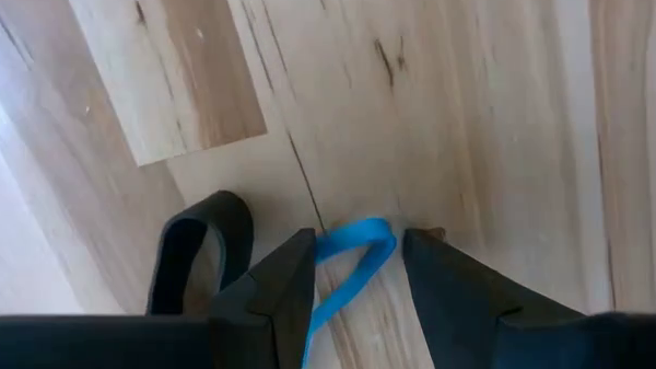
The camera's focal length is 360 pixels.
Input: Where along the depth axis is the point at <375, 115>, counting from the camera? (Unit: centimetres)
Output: 9.8 cm
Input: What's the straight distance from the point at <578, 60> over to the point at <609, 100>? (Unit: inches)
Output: 0.5 in
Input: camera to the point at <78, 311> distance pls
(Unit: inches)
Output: 5.1 in
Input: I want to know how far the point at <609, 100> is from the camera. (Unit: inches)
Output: 3.5 in
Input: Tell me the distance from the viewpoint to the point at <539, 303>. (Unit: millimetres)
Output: 61 mm
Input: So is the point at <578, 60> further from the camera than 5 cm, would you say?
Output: yes
